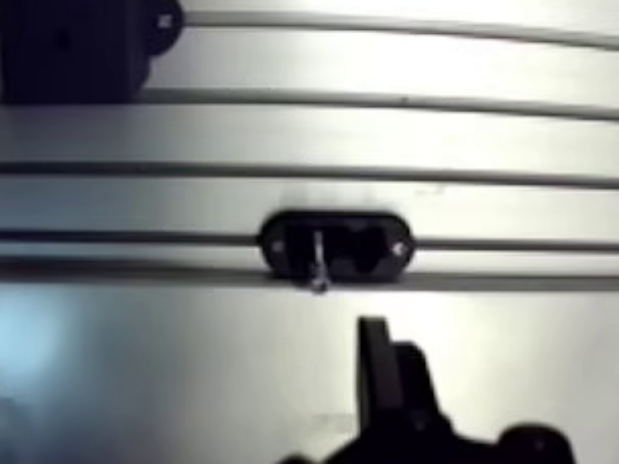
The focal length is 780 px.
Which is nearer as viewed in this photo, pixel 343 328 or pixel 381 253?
pixel 381 253

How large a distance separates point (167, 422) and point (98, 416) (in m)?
0.054

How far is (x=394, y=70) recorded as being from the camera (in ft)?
1.598

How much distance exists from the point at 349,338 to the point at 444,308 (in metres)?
0.072

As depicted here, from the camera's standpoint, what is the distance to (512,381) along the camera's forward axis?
1.882 feet

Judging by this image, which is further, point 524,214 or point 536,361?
point 536,361

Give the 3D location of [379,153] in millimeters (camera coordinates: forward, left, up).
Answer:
(510, -46, 51)

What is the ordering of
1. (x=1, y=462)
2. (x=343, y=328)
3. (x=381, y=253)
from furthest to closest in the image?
1. (x=1, y=462)
2. (x=343, y=328)
3. (x=381, y=253)

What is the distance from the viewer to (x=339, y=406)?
1.915 ft

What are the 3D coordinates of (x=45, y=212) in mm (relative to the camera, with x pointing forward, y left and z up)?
(519, 182, 14)

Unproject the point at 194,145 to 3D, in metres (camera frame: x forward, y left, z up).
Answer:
(0.504, 0.075, 0.056)

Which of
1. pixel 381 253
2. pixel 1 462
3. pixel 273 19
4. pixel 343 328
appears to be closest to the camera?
pixel 273 19

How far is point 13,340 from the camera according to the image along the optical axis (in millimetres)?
548

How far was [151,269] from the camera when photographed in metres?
0.540

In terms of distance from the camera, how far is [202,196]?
1.703ft

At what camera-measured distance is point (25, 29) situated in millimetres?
400

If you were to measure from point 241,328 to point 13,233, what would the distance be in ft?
0.581

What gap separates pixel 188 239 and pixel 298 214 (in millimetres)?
78

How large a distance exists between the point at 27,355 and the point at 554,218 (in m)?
0.397

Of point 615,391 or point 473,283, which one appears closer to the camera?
point 473,283

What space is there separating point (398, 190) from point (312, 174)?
5.8 centimetres

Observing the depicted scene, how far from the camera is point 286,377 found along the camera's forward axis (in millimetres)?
571

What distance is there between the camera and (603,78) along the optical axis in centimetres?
49.2
